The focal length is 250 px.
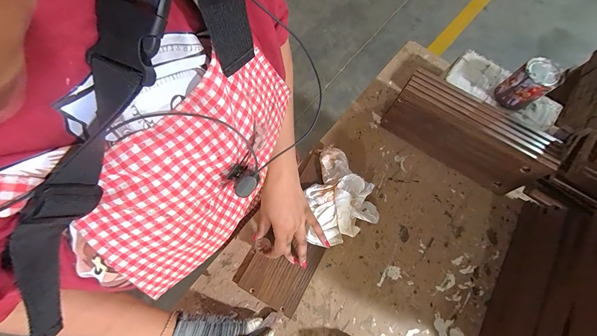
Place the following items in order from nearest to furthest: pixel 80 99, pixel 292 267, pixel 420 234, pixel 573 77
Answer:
pixel 80 99 → pixel 292 267 → pixel 420 234 → pixel 573 77

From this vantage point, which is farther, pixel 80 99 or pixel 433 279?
pixel 433 279

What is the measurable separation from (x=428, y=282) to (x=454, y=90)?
15.04 inches

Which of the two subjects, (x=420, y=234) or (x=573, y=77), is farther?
(x=573, y=77)

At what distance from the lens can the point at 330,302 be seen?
47.2cm

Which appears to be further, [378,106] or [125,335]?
[378,106]

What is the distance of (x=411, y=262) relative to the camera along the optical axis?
0.502 m

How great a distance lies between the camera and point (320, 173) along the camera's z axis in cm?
53.3

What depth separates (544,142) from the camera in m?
0.469

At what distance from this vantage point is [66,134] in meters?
0.155

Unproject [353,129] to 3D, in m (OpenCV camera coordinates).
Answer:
(0.130, -0.091, 0.589)

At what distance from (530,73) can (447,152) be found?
0.612ft

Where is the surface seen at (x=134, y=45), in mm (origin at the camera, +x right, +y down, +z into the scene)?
(-95, -70, 145)

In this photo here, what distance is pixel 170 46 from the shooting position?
0.570 ft

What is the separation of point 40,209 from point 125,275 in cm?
8.8

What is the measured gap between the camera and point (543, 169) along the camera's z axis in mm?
467

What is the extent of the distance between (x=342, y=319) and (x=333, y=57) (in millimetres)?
1789

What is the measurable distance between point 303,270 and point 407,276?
0.206m

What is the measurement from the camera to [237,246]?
49.4 centimetres

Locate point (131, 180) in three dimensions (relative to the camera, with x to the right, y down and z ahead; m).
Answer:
(-0.125, 0.009, 0.188)

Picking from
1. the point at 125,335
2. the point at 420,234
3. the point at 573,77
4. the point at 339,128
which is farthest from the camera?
the point at 573,77

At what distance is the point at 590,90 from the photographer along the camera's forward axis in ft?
4.795

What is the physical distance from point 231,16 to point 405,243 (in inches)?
19.86
